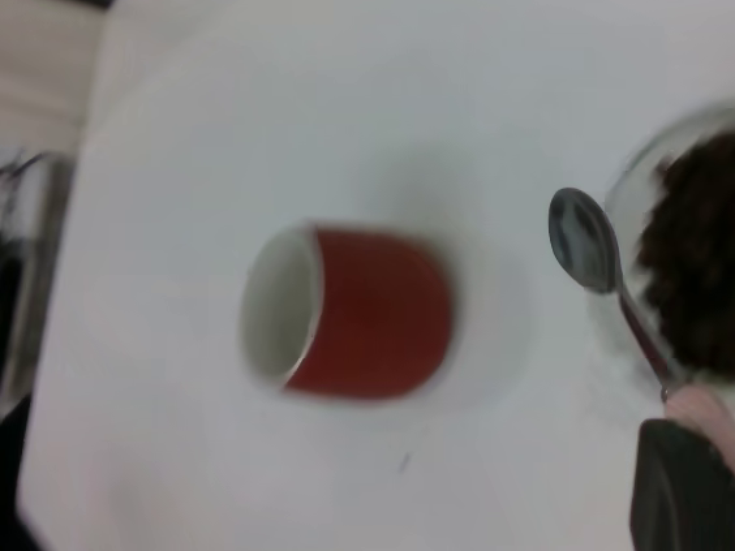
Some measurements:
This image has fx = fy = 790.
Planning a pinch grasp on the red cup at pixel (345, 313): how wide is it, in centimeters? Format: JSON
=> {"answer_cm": 11.2}
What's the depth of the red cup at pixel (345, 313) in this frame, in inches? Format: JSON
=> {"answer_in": 14.9}
